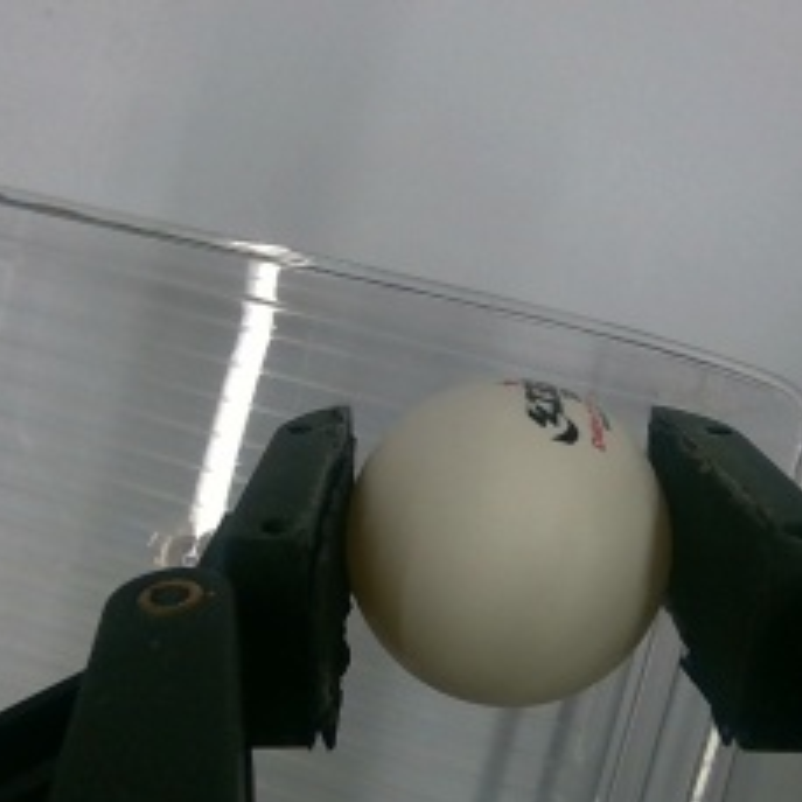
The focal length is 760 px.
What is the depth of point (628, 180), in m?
0.206
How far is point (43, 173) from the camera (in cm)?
22.6
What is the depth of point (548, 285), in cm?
21.0
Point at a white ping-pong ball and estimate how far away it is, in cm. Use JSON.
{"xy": [506, 541], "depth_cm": 7.1}
